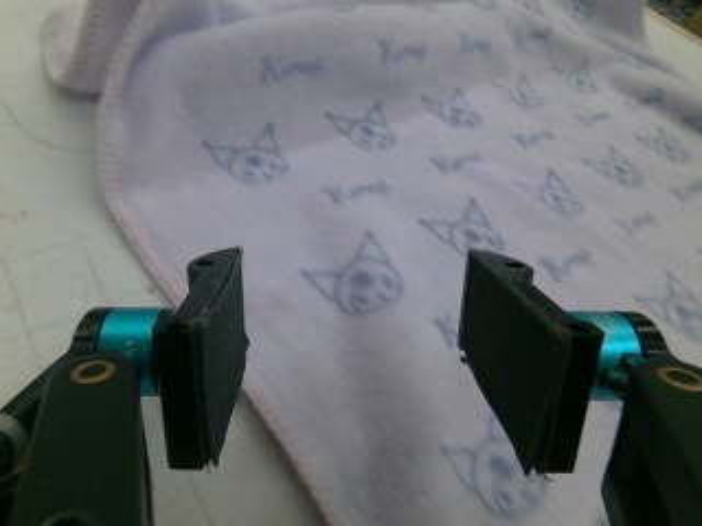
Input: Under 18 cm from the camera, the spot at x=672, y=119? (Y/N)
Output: N
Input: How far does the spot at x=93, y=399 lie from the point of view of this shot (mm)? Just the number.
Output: 58
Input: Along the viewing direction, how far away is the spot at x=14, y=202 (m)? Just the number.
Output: 0.131
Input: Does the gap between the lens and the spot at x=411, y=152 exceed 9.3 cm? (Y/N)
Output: Y
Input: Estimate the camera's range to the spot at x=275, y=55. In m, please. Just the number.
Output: 0.181
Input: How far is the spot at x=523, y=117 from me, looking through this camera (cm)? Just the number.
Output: 24.8
